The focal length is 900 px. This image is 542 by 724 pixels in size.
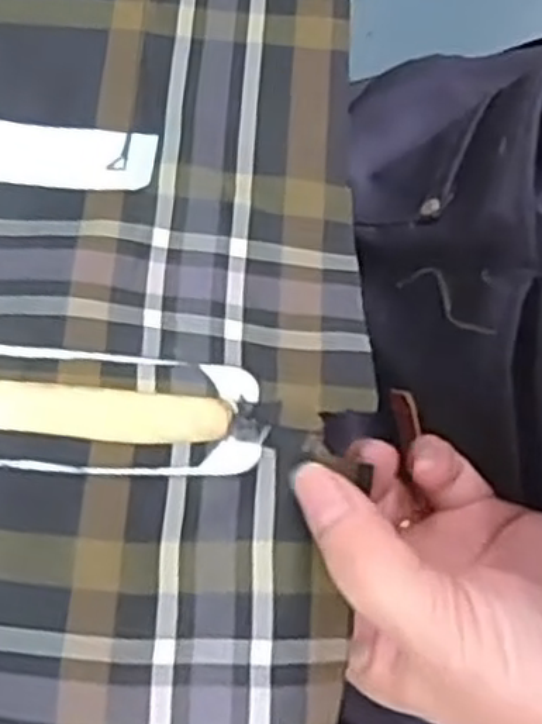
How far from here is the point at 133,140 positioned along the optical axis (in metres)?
0.32

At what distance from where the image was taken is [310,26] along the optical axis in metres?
0.33

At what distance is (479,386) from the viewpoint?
355mm

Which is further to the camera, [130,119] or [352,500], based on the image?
[130,119]

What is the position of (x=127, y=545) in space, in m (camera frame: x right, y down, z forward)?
(-0.044, 0.053, 0.284)

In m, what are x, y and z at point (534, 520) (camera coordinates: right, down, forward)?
(0.082, 0.047, 0.315)

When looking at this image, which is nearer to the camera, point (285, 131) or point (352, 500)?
point (352, 500)

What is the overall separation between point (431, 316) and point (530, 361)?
0.05 meters

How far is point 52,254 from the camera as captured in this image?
0.991 feet

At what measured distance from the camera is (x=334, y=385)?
297mm

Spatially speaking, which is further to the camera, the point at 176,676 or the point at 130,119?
the point at 130,119

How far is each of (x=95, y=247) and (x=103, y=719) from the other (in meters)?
0.14

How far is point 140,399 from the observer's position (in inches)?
11.72

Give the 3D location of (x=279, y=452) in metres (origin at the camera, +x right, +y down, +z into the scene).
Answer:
(0.002, 0.026, 0.289)

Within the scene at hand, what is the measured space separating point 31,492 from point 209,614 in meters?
0.06

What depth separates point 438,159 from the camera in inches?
15.95

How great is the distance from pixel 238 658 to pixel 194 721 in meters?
0.02

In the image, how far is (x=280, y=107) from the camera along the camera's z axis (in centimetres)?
32.5

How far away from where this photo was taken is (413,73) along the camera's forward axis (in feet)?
1.55

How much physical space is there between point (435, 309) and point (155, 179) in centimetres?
13.4

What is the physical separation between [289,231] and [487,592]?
124 mm
